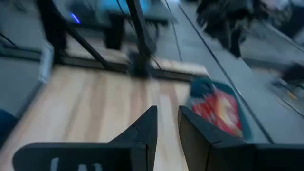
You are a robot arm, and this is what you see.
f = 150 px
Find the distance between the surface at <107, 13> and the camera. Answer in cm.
Around 85.7 cm.
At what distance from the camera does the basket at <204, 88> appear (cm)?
Approximately 62.0 cm.
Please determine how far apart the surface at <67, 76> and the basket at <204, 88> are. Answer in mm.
~560 mm
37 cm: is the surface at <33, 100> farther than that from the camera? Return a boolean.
True
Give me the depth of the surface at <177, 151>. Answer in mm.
Somewhere near 514 mm.
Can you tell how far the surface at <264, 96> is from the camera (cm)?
I'd estimate 218.6 cm.
